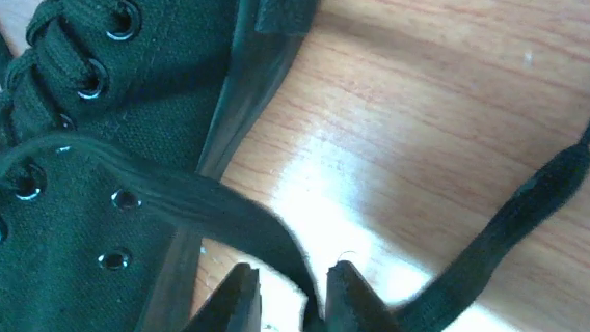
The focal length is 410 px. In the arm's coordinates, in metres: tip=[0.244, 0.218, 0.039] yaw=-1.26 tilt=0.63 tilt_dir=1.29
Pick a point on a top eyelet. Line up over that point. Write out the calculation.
Top eyelet: at (132, 15)
Where the gripper would land: (346, 242)
Error right in the image ≈ -0.032 m
Error up in the image ≈ 0.061 m
Image right, in the arm's axes = (cos(yaw), sin(yaw)) = (cos(-1.26), sin(-1.26)) = (0.306, -0.952)
Image up, in the arm's axes = (-sin(yaw), cos(yaw)) = (0.952, 0.306)
Move = error right × image right + error up × image up = -0.032 × (0.306, -0.952) + 0.061 × (0.952, 0.306) = (0.048, 0.049) m
Target = tip + move = (0.244, 0.218) + (0.048, 0.049) = (0.292, 0.267) m
Length of the move = √(0.048² + 0.049²) = 0.069 m
Lined up before the move (within 0.02 m)? 0.069 ≥ 0.02, so no
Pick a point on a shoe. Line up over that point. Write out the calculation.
Shoe: at (168, 29)
Where the gripper would land: (346, 242)
Error right in the image ≈ -0.027 m
Error up in the image ≈ 0.058 m
Image right, in the arm's axes = (cos(yaw), sin(yaw)) = (cos(-1.26), sin(-1.26)) = (0.306, -0.952)
Image up, in the arm's axes = (-sin(yaw), cos(yaw)) = (0.952, 0.306)
Move = error right × image right + error up × image up = -0.027 × (0.306, -0.952) + 0.058 × (0.952, 0.306) = (0.047, 0.043) m
Target = tip + move = (0.244, 0.218) + (0.047, 0.043) = (0.291, 0.261) m
Length of the move = √(0.047² + 0.043²) = 0.064 m
Lined up before the move (within 0.02 m)? 0.064 ≥ 0.02, so no
